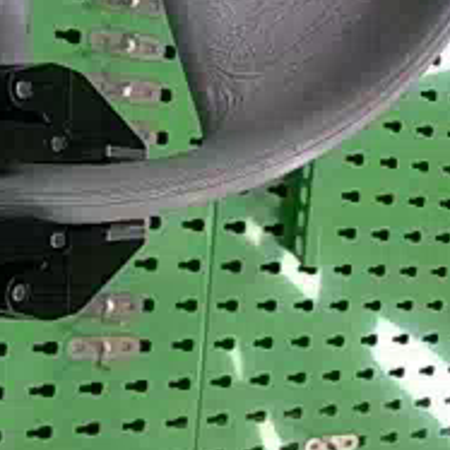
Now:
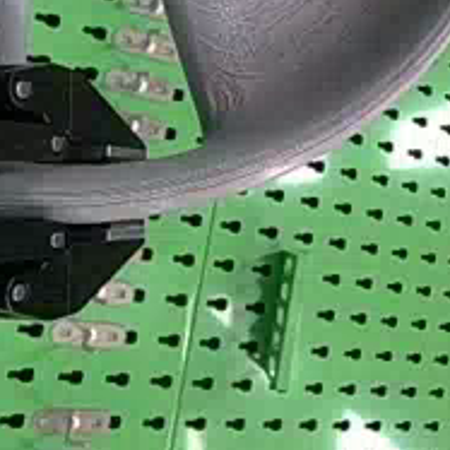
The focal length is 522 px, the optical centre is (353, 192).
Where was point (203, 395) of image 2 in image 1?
[233, 282]
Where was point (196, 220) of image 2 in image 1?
hidden
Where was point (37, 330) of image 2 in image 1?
hidden
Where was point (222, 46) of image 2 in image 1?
moved
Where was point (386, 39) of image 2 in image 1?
moved
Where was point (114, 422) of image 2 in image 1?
[147, 305]
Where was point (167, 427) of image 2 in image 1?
[200, 308]
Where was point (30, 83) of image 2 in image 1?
on the gripper
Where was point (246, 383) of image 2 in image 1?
[275, 266]
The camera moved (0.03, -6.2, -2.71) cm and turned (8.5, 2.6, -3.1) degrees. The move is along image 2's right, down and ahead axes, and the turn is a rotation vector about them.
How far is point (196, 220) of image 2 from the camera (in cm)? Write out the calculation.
Same point in image 1: hidden, so can't triangulate
Depth ≈ 65.3 cm
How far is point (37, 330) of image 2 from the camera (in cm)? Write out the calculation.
Same point in image 1: hidden, so can't triangulate
Depth ≈ 58.4 cm
